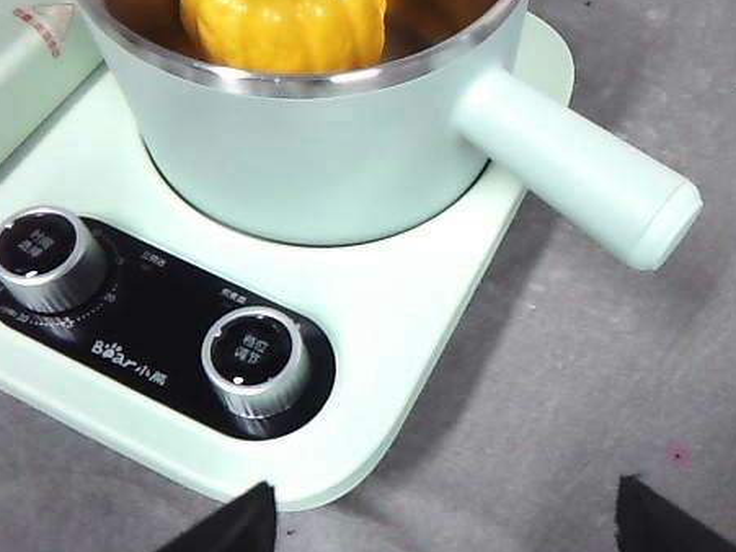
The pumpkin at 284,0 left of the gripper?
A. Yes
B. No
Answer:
A.
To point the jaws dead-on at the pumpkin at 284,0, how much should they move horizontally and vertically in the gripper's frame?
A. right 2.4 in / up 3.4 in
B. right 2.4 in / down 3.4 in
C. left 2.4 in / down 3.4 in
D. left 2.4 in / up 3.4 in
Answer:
D.
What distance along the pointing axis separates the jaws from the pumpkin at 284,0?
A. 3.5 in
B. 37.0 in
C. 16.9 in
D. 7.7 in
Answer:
D.
